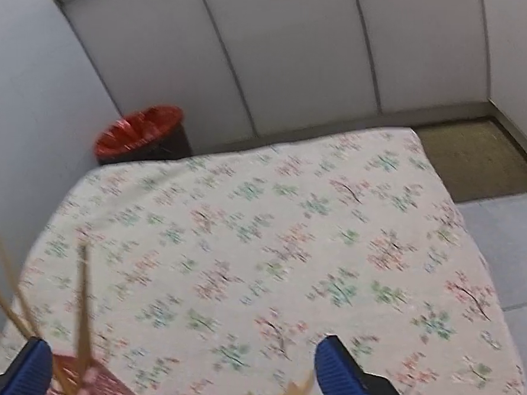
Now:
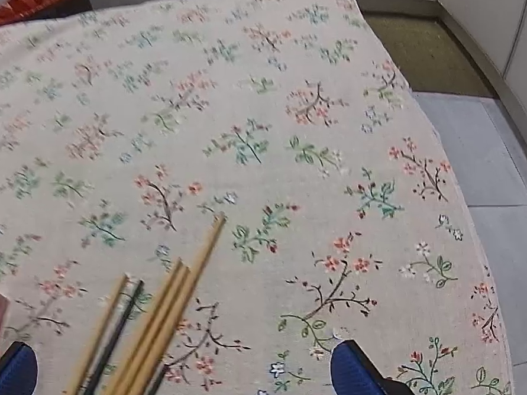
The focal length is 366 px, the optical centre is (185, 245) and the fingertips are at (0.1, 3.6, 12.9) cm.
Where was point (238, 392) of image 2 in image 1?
out of view
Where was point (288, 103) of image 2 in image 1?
[370, 252]
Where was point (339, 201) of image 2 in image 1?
[408, 331]
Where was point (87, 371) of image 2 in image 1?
out of view
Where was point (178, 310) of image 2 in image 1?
out of view
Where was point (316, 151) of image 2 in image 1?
[391, 292]
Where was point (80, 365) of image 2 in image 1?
out of view
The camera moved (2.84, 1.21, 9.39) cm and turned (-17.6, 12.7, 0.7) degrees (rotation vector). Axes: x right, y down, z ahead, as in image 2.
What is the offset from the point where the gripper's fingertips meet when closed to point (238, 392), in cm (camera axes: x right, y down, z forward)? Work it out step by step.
Match in image 1: out of view, so can't triangulate
Estimated depth ≈ 19.7 cm
Right of the camera ≈ 3.0 cm
Down from the camera ≈ 8.5 cm
Offset = (right, down, depth) - fingertips = (3.0, 8.5, 19.7) - (0.1, 3.6, 12.9) = (2.9, 4.9, 6.8) cm
If I closed now, would that point be between the fingertips? no
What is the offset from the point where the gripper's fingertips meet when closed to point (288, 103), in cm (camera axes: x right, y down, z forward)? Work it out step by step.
Match in image 1: (370, 252)
Lens distortion: too large to triangulate
Estimated depth ≈ 28.8 cm
Right of the camera ≈ 8.8 cm
Down from the camera ≈ -12.2 cm
Offset = (right, down, depth) - fingertips = (8.8, -12.2, 28.8) - (0.1, 3.6, 12.9) = (8.7, -15.8, 15.9) cm
If I closed now, would that point be between the fingertips? no
